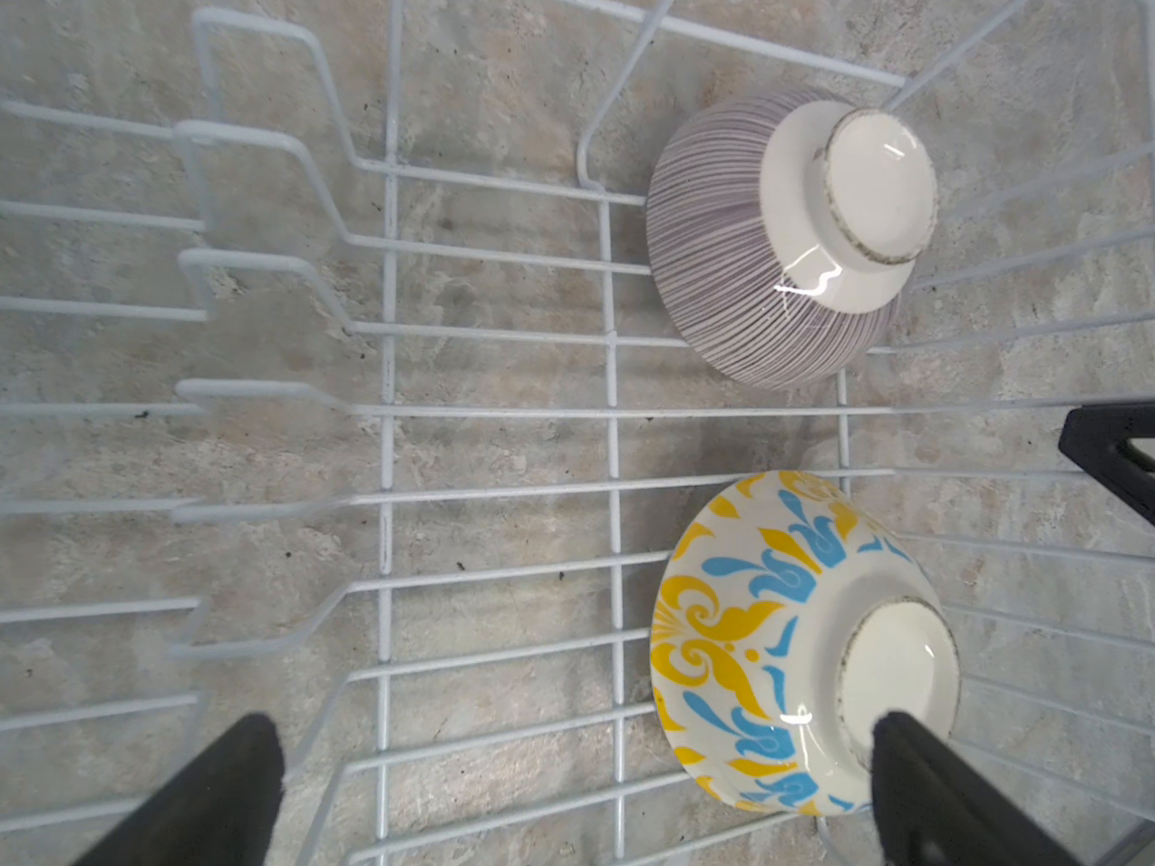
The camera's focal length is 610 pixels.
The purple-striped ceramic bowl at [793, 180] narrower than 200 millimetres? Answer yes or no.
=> Yes.
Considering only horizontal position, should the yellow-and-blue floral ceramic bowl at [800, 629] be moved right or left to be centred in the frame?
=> Left.
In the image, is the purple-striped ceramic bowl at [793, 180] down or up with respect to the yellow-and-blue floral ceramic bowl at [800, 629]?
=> Up.
